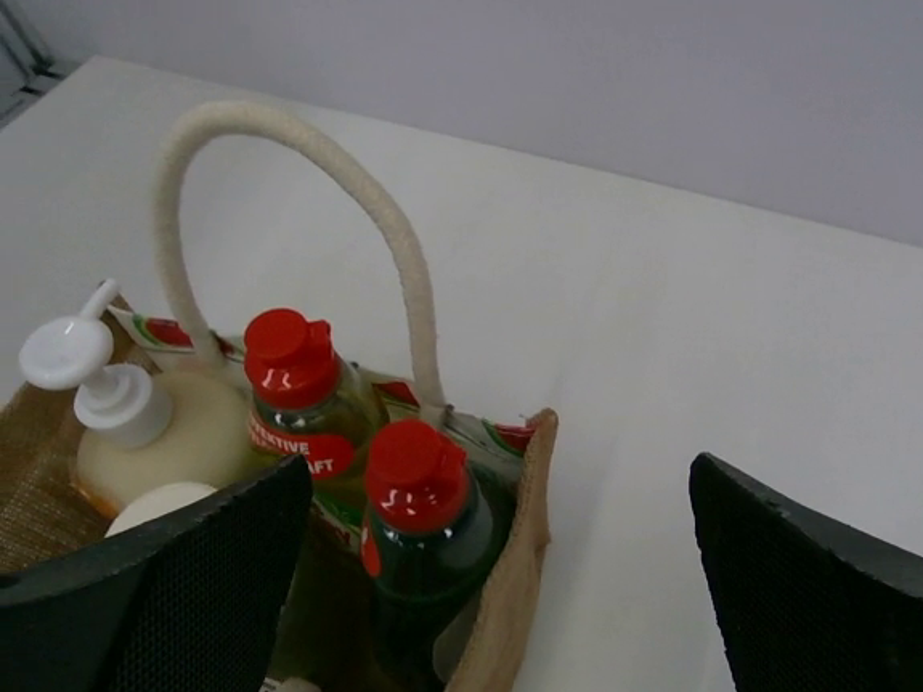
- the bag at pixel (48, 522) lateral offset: 200 millimeters left
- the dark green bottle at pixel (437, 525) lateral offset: 19 millimeters left
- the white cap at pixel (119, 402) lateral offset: 150 millimeters left
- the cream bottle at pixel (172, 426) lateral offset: 144 millimeters left
